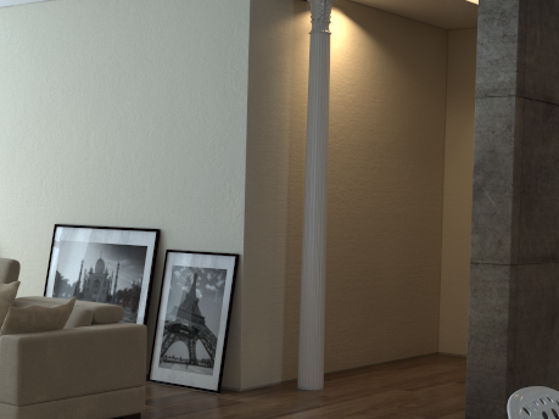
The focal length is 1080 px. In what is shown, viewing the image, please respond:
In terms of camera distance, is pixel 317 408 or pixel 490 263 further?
pixel 317 408

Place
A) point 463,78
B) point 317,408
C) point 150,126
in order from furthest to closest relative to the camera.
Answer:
point 463,78, point 150,126, point 317,408

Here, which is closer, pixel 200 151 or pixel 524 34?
pixel 524 34

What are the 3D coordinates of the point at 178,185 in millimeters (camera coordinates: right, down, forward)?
(-761, -178, 8103)

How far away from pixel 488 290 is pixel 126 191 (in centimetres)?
316

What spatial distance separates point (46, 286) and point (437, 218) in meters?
3.61

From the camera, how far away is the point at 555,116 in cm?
695

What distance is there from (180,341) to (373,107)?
262 centimetres

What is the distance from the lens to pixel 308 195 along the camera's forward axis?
788 centimetres

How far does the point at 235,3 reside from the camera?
7.79 m

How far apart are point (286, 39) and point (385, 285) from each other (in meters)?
2.42

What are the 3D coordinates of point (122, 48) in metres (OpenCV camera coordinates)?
(-1.23, -1.26, 8.47)

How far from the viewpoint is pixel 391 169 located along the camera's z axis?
30.5ft

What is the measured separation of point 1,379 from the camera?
5904 millimetres

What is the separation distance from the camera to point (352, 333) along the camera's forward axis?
888cm

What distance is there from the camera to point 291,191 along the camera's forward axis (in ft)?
26.8

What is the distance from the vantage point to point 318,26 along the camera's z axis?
25.9 ft

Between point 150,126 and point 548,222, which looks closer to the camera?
point 548,222

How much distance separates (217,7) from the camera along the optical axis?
789cm

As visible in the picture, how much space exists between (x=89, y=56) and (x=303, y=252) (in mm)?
2435

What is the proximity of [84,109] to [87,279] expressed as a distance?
1380 mm

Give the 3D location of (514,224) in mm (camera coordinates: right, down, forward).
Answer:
(1406, 92, 6505)

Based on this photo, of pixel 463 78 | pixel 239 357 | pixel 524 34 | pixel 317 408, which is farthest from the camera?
pixel 463 78
